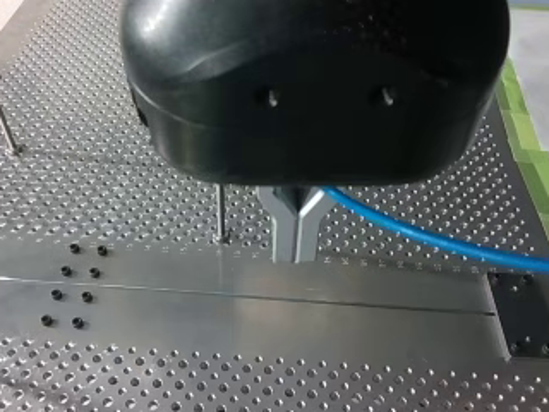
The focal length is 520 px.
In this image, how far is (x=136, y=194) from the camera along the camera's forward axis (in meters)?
0.63

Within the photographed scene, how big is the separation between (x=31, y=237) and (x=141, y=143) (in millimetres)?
193

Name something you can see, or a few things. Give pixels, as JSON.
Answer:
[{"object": "blue cable", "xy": [434, 237]}]

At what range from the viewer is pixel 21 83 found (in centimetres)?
76.8

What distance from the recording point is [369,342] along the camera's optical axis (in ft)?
1.67

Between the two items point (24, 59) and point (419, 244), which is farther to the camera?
point (24, 59)

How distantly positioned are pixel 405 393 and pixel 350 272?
0.458 ft

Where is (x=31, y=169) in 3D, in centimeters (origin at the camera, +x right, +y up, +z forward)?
(-30.5, 4.6, 64.7)

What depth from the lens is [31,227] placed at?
0.58m

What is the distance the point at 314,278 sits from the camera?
1.829 feet

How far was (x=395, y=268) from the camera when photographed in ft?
1.88

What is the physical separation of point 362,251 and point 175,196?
23.1 cm

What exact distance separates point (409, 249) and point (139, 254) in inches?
11.82

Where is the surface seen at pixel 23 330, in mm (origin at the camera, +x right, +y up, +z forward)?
(-243, -120, 494)

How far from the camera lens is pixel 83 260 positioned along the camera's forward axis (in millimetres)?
556

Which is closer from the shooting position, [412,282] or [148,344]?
[148,344]

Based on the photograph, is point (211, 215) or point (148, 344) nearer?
point (148, 344)

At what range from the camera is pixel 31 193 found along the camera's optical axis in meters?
0.62
